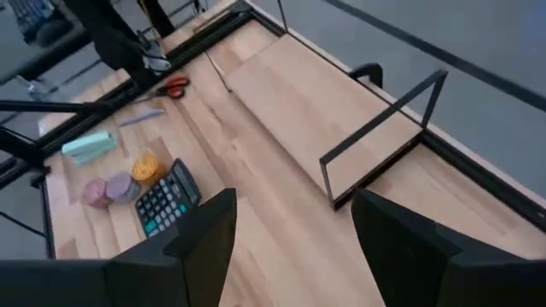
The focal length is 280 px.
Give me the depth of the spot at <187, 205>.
52.4 centimetres
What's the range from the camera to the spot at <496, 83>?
144.1 centimetres
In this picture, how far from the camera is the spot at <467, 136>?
134.1 centimetres
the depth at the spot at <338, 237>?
45.0 centimetres
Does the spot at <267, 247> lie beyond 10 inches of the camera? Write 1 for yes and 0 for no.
1
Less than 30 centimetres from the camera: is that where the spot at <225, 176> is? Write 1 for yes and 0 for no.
0
